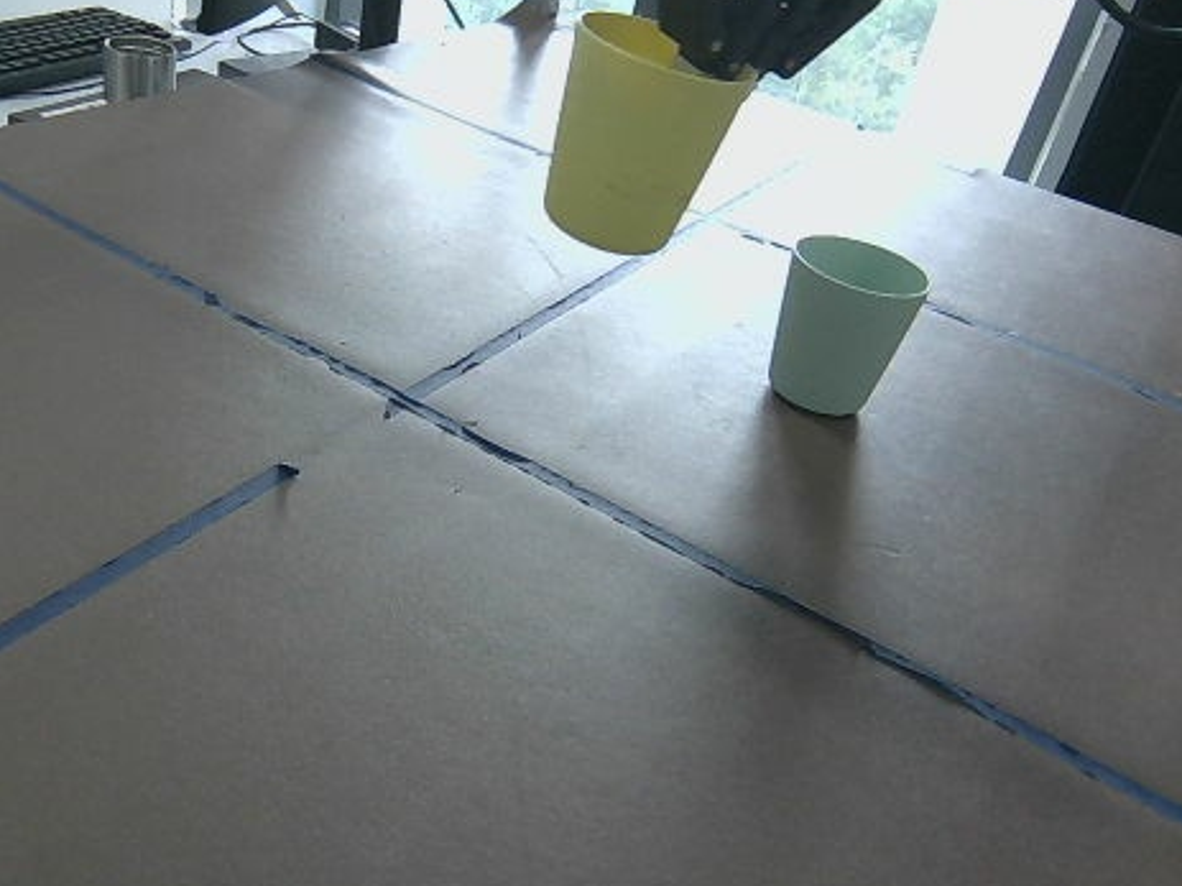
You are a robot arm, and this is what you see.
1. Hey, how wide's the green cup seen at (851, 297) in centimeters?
6.3 centimetres
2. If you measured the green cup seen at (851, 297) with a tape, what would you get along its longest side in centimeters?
10.2 centimetres
